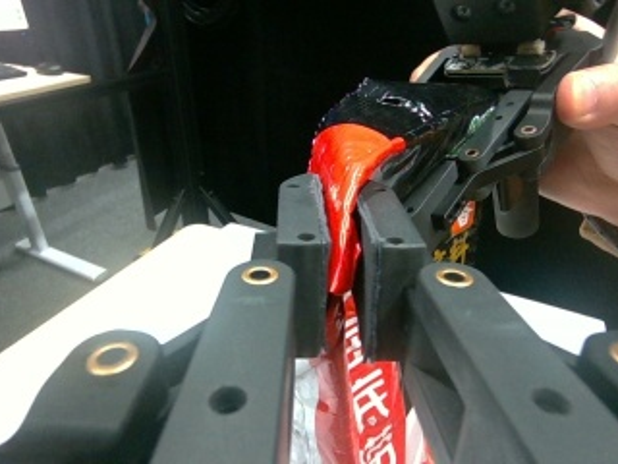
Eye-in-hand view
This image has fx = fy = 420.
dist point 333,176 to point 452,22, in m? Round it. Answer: 0.14
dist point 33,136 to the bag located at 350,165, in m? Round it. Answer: 2.45
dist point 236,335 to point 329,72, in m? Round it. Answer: 1.22
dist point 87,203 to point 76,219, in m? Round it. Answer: 0.17
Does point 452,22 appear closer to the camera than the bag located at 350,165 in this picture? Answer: No
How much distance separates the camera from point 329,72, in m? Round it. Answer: 1.18
